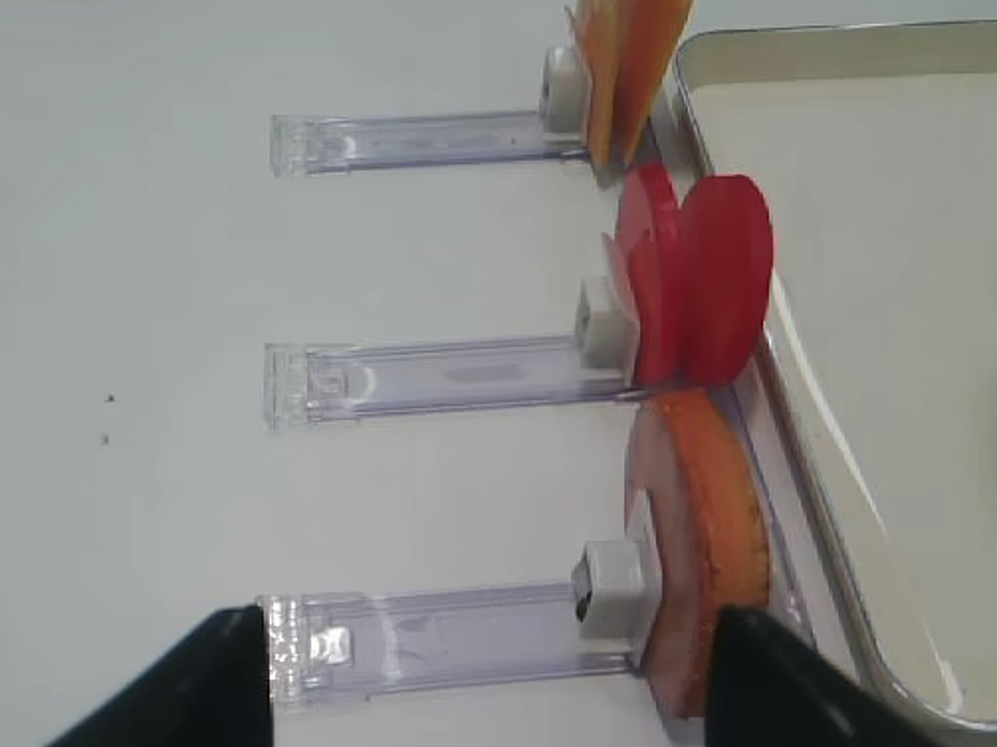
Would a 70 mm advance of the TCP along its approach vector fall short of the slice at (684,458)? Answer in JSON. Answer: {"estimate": true}
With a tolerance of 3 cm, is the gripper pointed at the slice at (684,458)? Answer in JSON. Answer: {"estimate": false}
